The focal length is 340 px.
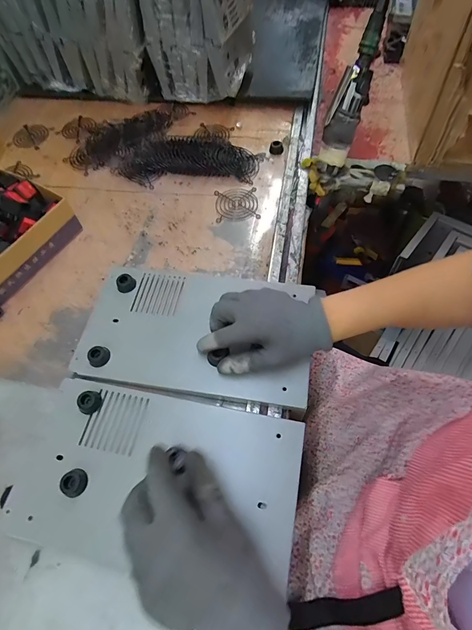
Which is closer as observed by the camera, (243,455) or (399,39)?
(243,455)

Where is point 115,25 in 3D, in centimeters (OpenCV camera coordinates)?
(-19.5, -46.8, 55.3)

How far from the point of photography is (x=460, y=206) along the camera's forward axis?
0.840m

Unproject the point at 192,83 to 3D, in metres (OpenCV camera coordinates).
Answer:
(-0.080, -0.424, 0.625)

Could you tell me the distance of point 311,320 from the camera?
1.189 feet

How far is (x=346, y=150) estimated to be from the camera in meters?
0.518

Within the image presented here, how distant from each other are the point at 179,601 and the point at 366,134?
68.6 centimetres

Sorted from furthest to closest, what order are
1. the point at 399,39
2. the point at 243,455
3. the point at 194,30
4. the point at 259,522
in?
the point at 399,39, the point at 194,30, the point at 243,455, the point at 259,522

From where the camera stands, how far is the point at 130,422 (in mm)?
363

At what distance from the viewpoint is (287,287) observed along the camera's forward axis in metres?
0.432

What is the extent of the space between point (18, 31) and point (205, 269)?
0.595 m

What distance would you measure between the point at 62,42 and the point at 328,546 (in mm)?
906

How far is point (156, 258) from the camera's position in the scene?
1.615ft

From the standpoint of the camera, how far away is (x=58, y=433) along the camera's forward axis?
1.207ft

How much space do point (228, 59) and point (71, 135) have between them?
315 mm

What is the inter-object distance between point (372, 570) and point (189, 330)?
314mm

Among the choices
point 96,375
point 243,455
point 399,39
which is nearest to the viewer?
point 243,455

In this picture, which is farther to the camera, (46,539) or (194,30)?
(194,30)

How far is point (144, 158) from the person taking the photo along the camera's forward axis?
574 mm

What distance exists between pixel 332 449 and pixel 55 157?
2.209 feet

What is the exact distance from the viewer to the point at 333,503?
0.431 metres

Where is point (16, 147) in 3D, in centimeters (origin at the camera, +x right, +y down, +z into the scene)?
(-39.9, -30.5, 62.3)

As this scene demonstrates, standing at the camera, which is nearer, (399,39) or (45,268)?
(45,268)
